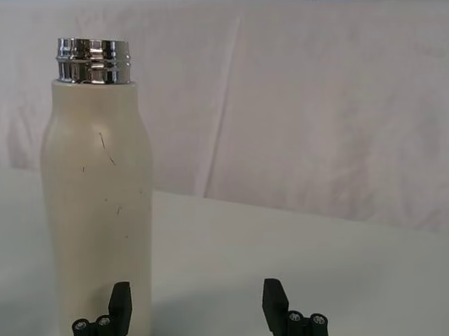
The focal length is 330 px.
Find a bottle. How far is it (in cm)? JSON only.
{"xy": [95, 153], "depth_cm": 17.2}
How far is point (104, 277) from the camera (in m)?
0.19
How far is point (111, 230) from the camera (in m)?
0.19
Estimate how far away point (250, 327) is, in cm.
28.9
